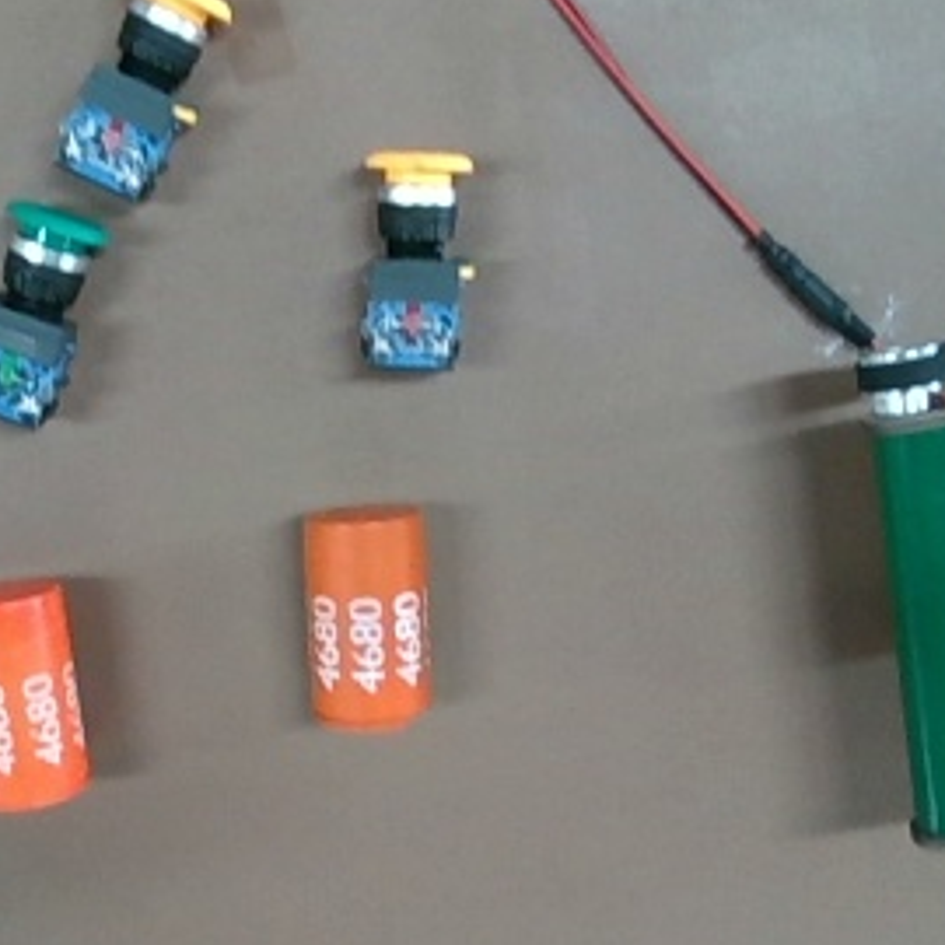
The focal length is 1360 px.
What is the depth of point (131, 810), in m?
0.559
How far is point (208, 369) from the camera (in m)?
0.526
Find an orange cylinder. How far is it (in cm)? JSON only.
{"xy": [12, 659], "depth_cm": 50.3}
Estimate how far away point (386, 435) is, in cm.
53.0
